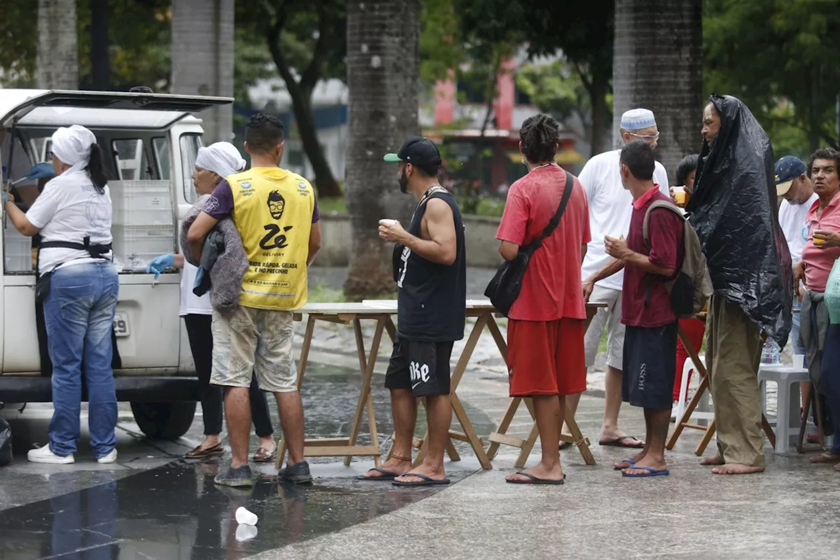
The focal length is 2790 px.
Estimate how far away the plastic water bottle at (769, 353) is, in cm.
1732.8
